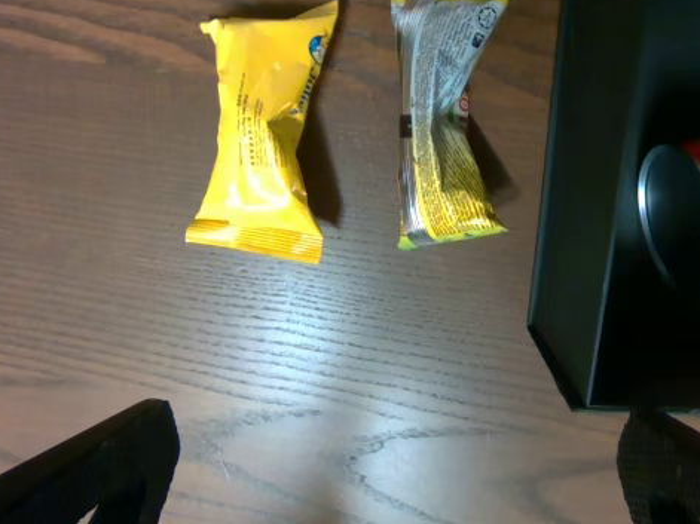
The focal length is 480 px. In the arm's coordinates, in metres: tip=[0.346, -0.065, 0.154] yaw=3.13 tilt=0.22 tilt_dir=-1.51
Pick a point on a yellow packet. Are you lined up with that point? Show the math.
Yellow packet: pixel (253, 218)
Going straight down, the gripper lands at: (398, 247)
Offset right in the image: about -0.066 m
Offset up in the image: about 0.019 m
Image right, in the arm's axes = (cos(yaw), sin(yaw)) = (cos(3.13), sin(3.13)) = (-1.000, 0.012)
Image up, in the arm's axes = (-sin(yaw), cos(yaw)) = (-0.012, -1.000)
Move = offset right * image right + offset up * image up = -0.066 * (-1.000, 0.012) + 0.019 * (-0.012, -1.000) = (0.066, -0.020) m
Goal = tip + move = (0.346, -0.065) + (0.066, -0.020) = (0.412, -0.085) m
Length of the move = sqrt(0.066^2 + (-0.020)^2) = 0.069 m
Lined up (within 0.02 m)? 0.069 >= 0.02, so no
